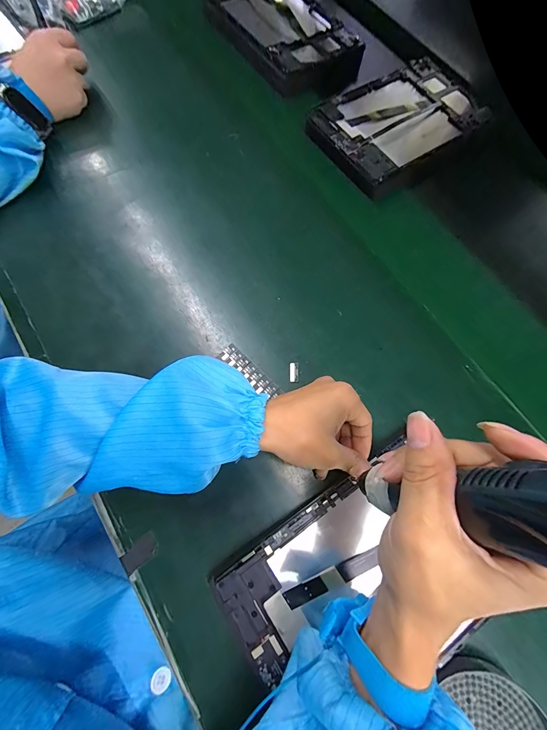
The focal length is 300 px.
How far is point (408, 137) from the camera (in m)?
0.413
